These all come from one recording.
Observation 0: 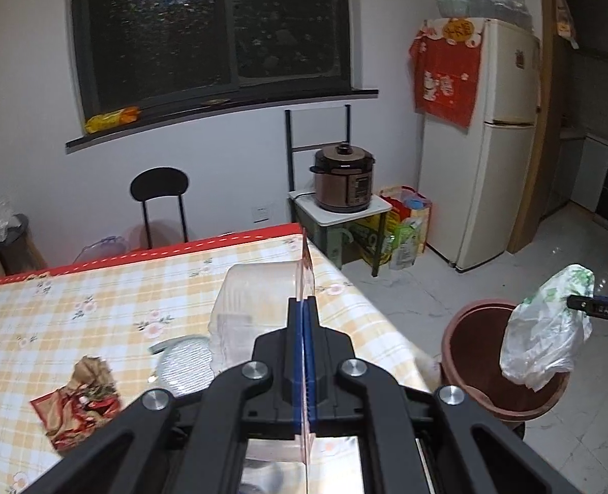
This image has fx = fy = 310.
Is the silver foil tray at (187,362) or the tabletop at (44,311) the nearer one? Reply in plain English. The silver foil tray is nearer.
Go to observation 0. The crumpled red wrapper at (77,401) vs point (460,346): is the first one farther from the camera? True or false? False
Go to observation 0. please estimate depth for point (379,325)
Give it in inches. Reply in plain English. About 17.1 inches.
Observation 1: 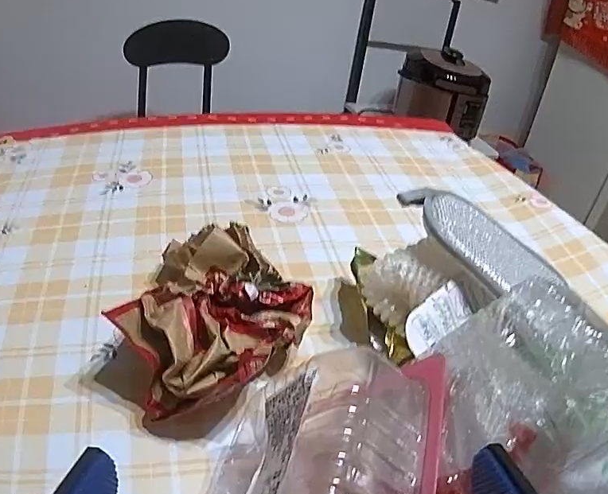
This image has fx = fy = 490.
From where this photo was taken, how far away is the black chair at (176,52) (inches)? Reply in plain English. I'd estimate 42.1 inches.
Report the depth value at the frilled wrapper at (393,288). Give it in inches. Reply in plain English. About 13.4 inches from the camera.
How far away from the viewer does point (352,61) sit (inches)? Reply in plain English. I'd estimate 62.2 inches.
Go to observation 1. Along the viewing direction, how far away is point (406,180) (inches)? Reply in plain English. 23.4 inches from the camera.
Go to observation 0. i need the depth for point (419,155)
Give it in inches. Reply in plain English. Somewhere near 74.4 inches.
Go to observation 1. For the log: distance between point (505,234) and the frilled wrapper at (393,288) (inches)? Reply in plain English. About 4.5 inches, straight-line.
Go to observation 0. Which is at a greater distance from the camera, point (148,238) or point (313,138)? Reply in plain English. Point (313,138) is the more distant one.
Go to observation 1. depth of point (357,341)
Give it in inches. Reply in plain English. It's 14.7 inches away.
